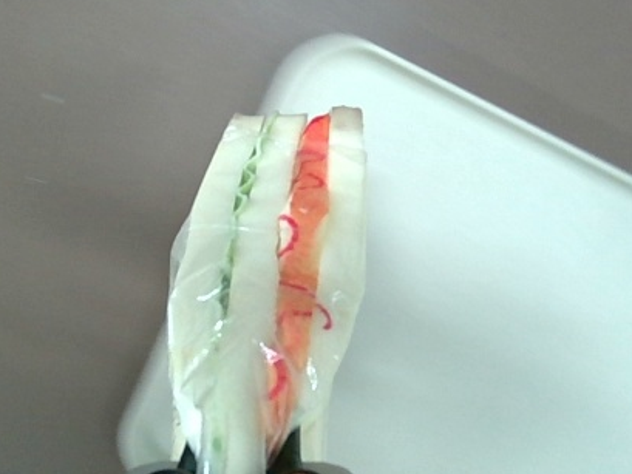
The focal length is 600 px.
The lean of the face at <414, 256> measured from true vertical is 89 degrees.
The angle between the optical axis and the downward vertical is 11 degrees.
